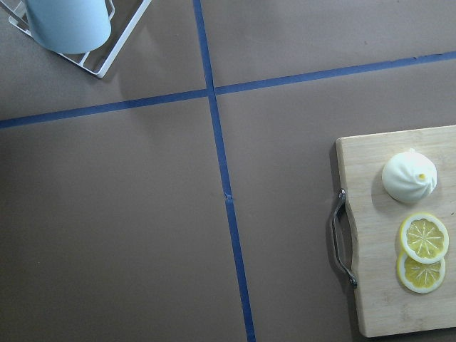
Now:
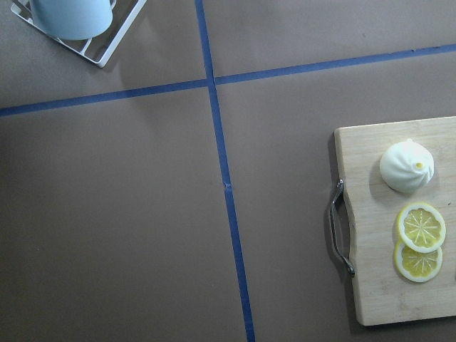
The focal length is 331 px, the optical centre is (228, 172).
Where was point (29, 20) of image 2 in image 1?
[27, 31]
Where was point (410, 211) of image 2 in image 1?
[412, 222]
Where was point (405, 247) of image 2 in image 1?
[407, 258]
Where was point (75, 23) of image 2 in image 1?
[73, 37]
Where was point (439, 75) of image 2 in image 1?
[442, 83]
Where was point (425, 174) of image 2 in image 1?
[428, 185]
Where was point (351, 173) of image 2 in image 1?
[353, 183]
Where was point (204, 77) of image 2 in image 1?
[204, 87]
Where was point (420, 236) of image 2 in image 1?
[423, 247]
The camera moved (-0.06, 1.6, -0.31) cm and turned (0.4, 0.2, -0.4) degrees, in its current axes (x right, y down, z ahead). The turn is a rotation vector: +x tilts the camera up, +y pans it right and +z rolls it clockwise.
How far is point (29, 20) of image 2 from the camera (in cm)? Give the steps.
Same point in image 1: (27, 31)
Lens distortion: small
Without the rotation = (27, 31) rotated by (-0.4, -0.2, 0.4) degrees = (27, 32)
Disparity in y = 32 − 20 = 12 px
Pixels from centre = 32 − 172 = -140 px
Depth = (focal length × move down − pixels from centre × move ahead) / disparity = (331 × 1.6 − (-140) × (-0.31)) / 12 = (529.6 − 43.4) / 12 = 486.2 / 12 = 40.5 cm
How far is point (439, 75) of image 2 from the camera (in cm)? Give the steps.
Same point in image 1: (442, 83)
Lens distortion: small
Without the rotation = (442, 83) rotated by (-0.4, -0.2, 0.4) degrees = (441, 87)
Disparity in y = 87 − 75 = 12 px
Pixels from centre = 87 − 172 = -85 px
Depth = (focal length × move down − pixels from centre × move ahead) / disparity = (331 × 1.6 − (-85) × (-0.31)) / 12 = (529.6 − 26.35) / 12 = 503.25 / 12 = 41.9 cm
